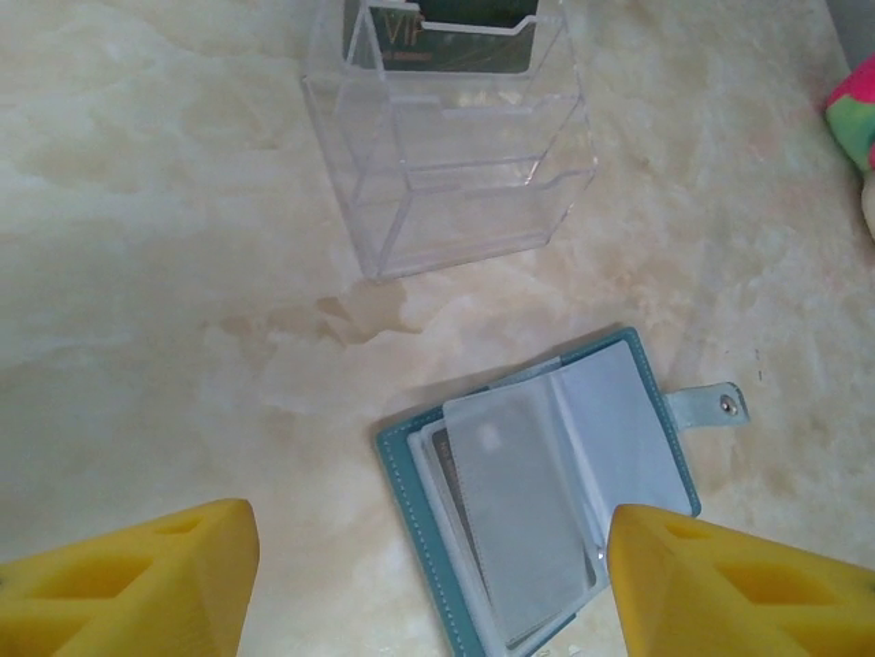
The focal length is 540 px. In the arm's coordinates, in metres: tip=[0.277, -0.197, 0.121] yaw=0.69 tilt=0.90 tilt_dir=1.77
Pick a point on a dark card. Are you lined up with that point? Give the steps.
Dark card: at (451, 41)
Going straight down, the gripper lands at: (271, 517)
Error right in the picture ≈ 0.040 m
Error up in the picture ≈ 0.179 m
Picture right, in the arm's axes = (cos(yaw), sin(yaw)) = (cos(0.69), sin(0.69)) = (0.771, 0.637)
Picture up, in the arm's axes = (-sin(yaw), cos(yaw)) = (-0.637, 0.771)
Move = error right × picture right + error up × picture up = 0.040 × (0.771, 0.637) + 0.179 × (-0.637, 0.771) = (-0.083, 0.163) m
Target = tip + move = (0.277, -0.197) + (-0.083, 0.163) = (0.194, -0.034) m
Distance to move = √((-0.083)² + 0.163²) = 0.183 m
Lined up (within 0.02 m)? 0.183 ≥ 0.02, so no
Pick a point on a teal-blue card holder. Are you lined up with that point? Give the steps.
Teal-blue card holder: at (546, 487)
Going straight down, the gripper lands at: (271, 517)
Error right in the picture ≈ 0.110 m
Error up in the picture ≈ 0.011 m
Picture right, in the arm's axes = (cos(yaw), sin(yaw)) = (cos(0.69), sin(0.69)) = (0.771, 0.637)
Picture up, in the arm's axes = (-sin(yaw), cos(yaw)) = (-0.637, 0.771)
Move = error right × picture right + error up × picture up = 0.110 × (0.771, 0.637) + 0.011 × (-0.637, 0.771) = (0.078, 0.079) m
Target = tip + move = (0.277, -0.197) + (0.078, 0.079) = (0.355, -0.118) m
Distance to move = √(0.078² + 0.079²) = 0.111 m
Lined up (within 0.02 m)? 0.111 ≥ 0.02, so no
